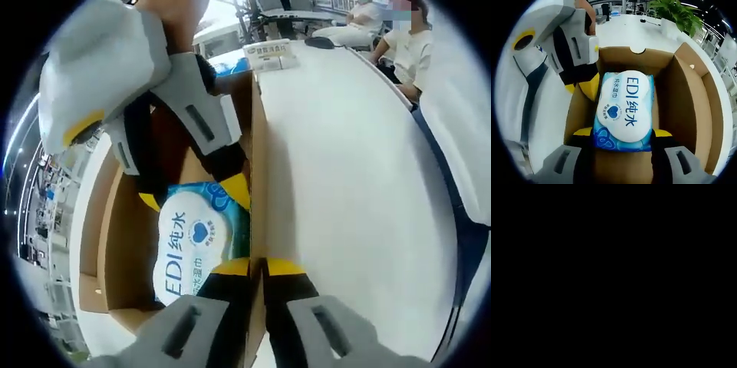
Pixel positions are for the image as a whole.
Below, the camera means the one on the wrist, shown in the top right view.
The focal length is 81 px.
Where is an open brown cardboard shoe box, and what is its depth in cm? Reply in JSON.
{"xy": [683, 88], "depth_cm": 9.8}
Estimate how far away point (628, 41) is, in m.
0.306
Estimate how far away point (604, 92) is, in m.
0.117
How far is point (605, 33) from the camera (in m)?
0.368
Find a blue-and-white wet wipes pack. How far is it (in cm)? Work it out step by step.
Pixel: (623, 101)
Edge pixels: (596, 109), (651, 112)
Span in pixels = √((651 - 596)² + (112 - 109)²) = 55 px
Actual span ≈ 7.5 cm
Depth = focal length · actual span / span in pixels = 81 · 7.5 / 55 = 11.0 cm
